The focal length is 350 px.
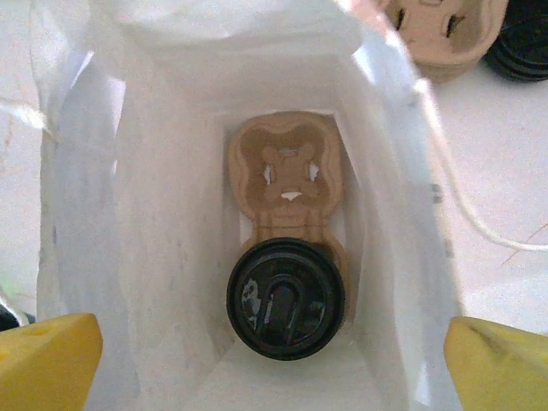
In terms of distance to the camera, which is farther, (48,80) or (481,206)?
(481,206)

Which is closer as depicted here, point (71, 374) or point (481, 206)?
point (71, 374)

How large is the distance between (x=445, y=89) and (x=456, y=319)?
330 mm

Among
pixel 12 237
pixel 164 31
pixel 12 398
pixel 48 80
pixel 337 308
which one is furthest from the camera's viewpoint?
pixel 12 237

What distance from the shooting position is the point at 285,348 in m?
0.238

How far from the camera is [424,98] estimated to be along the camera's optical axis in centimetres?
10.8

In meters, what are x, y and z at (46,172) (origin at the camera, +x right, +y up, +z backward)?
(-0.086, 0.012, -0.130)

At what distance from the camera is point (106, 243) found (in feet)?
0.525

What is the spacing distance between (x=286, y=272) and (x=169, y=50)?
16.1cm

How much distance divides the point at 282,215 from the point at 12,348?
0.277m

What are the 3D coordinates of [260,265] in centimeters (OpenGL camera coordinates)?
(-1.0, -4.4, -25.4)

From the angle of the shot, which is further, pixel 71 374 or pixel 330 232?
pixel 330 232

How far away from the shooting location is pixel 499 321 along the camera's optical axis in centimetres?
33.9

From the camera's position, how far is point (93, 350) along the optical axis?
0.092 metres

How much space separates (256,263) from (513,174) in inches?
10.73

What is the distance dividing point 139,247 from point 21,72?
405 mm

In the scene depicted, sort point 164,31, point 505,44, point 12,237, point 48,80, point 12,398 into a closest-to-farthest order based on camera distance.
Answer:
point 12,398
point 48,80
point 164,31
point 505,44
point 12,237

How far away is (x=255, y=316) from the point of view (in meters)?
0.247

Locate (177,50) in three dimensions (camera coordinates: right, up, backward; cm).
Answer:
(-5.6, 9.1, -20.4)

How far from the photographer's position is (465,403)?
87mm

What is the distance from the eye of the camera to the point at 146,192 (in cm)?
19.8

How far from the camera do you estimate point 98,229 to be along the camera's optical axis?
15.6cm

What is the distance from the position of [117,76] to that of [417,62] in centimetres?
23.8
